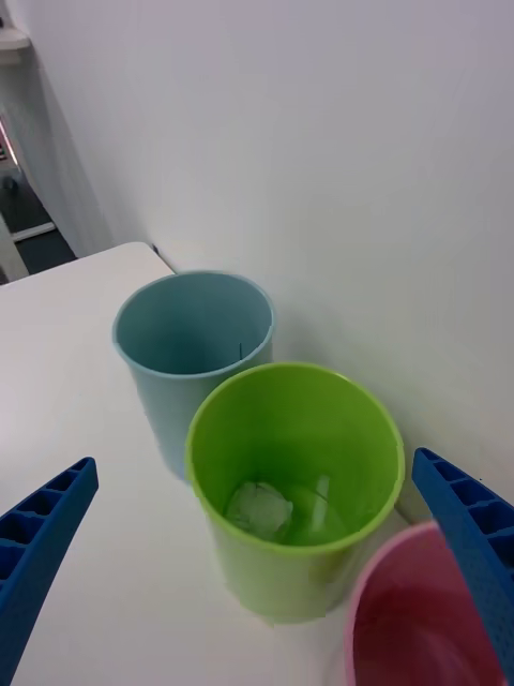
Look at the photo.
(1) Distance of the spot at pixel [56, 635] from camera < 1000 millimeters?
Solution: Yes
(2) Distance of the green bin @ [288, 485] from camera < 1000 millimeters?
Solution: Yes
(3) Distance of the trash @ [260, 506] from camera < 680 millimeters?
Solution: Yes
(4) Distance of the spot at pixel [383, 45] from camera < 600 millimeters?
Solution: Yes
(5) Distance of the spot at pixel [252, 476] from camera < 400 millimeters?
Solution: No
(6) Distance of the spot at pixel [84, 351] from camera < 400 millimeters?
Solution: No
